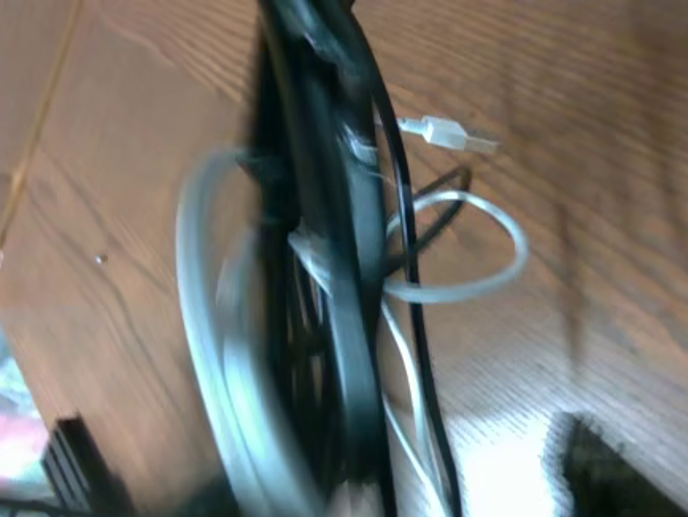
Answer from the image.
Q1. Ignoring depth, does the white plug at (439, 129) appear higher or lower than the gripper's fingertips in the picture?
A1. higher

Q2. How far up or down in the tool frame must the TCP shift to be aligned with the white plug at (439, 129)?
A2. 0.025 m up

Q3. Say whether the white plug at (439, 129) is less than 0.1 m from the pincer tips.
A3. no

